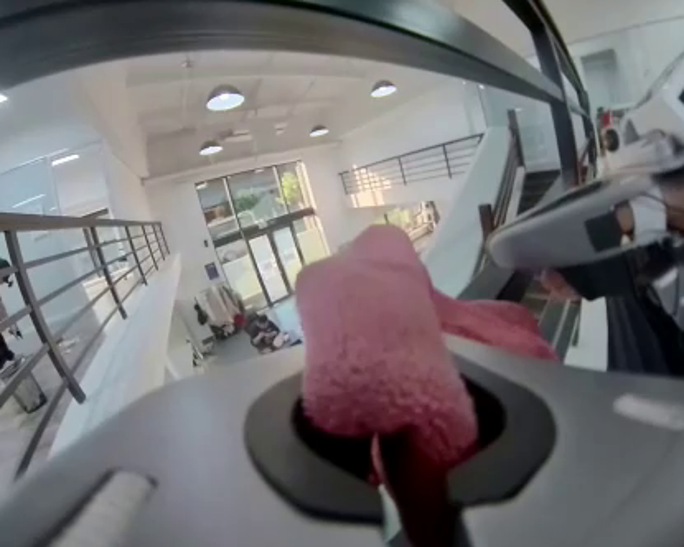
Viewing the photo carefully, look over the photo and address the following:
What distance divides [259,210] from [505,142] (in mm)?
6536

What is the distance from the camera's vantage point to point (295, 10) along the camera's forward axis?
52 millimetres

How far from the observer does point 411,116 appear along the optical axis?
4.977 meters

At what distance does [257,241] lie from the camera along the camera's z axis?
732.0cm

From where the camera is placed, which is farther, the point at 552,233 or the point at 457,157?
the point at 457,157

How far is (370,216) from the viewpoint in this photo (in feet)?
25.954

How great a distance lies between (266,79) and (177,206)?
152.57 inches

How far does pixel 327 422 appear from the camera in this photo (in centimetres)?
8.1

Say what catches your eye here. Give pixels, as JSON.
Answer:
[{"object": "cloth", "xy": [374, 341]}]

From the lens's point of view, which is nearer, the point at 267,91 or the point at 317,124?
the point at 267,91

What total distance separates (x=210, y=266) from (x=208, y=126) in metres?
3.599

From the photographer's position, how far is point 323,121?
21.130 ft

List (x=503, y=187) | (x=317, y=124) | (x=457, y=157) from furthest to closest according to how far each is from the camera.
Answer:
(x=317, y=124)
(x=457, y=157)
(x=503, y=187)

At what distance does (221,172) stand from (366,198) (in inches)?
166.41

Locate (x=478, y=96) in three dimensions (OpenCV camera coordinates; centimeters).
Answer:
(286.8, -369.0, 385.0)

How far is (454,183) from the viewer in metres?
4.800

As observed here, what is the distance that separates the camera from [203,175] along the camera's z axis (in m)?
6.045

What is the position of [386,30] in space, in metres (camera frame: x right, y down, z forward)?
(0.015, -0.101, 0.072)
